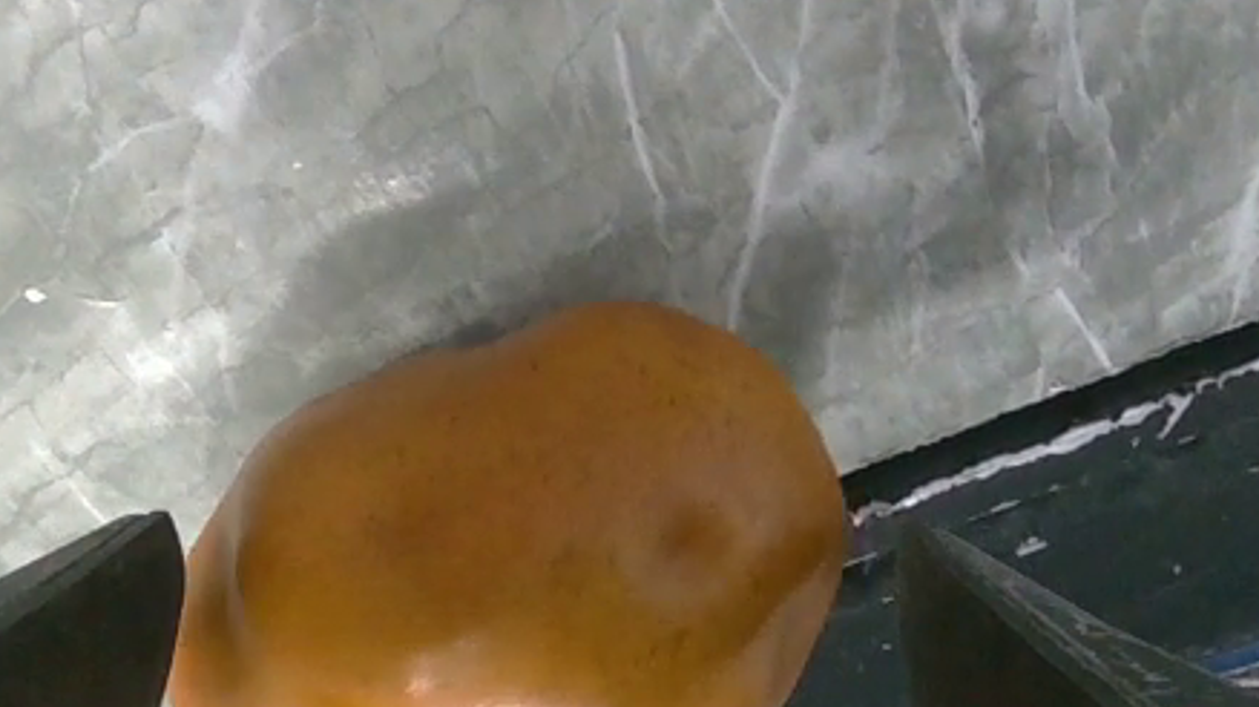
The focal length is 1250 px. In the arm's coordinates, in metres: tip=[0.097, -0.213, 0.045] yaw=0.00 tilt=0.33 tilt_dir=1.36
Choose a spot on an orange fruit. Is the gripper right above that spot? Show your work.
Orange fruit: pixel (521, 570)
Spot straight below the gripper: (535, 547)
Error right in the picture ~ -0.002 m
Error up in the picture ~ 0.003 m
Picture right, in the arm's axes = (cos(yaw), sin(yaw)) = (cos(0.00), sin(0.00)) = (1.000, 0.000)
Picture up, in the arm's axes = (-sin(yaw), cos(yaw)) = (0.000, 1.000)
Move = error right * picture right + error up * picture up = -0.002 * (1.000, 0.000) + 0.003 * (0.000, 1.000) = (-0.002, 0.003) m
New position = tip + move = (0.097, -0.213) + (-0.002, 0.003) = (0.095, -0.210) m
Length of the move = sqrt((-0.002)**2 + 0.003**2) = 0.004 m
Lined up (within 0.02 m)? 0.004 < 0.02, so yes
